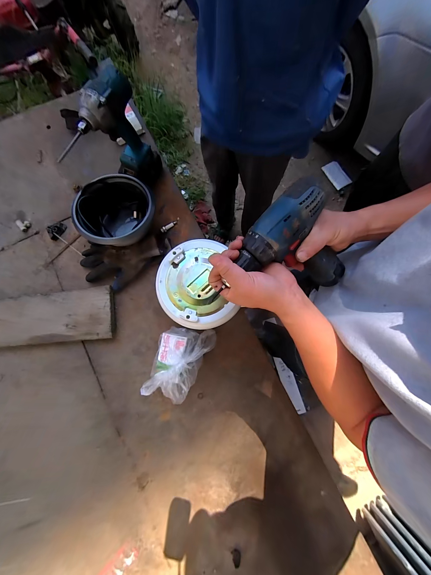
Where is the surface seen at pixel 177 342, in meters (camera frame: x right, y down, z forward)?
(-0.090, 0.131, 0.509)

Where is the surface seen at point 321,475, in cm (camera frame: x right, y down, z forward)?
(24.9, 44.2, 50.1)

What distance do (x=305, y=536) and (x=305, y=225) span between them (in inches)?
26.95

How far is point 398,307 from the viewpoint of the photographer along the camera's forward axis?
0.25 meters

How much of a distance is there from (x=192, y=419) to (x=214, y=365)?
139mm

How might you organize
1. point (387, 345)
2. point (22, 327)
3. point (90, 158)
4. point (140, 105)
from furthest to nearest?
point (140, 105) → point (90, 158) → point (22, 327) → point (387, 345)

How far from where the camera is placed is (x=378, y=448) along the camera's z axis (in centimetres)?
23.4

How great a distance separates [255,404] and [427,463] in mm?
375

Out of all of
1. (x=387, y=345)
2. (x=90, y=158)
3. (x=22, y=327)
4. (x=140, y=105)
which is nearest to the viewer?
(x=387, y=345)

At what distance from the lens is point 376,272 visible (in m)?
0.30

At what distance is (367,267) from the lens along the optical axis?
317mm

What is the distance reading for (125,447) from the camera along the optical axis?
1.696 feet

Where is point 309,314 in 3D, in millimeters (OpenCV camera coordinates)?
(131, 37, 296)

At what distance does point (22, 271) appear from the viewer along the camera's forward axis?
0.60m

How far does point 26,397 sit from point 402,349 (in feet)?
2.55

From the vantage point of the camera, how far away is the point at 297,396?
127.0 cm

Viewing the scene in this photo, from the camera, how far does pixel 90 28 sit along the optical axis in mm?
1753

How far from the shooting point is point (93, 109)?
0.40 metres

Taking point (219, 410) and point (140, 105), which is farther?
point (140, 105)

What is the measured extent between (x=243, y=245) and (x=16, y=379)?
26.76 inches

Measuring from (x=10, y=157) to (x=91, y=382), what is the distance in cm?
73.3

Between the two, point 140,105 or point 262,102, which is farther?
point 140,105

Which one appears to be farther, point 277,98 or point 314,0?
point 277,98
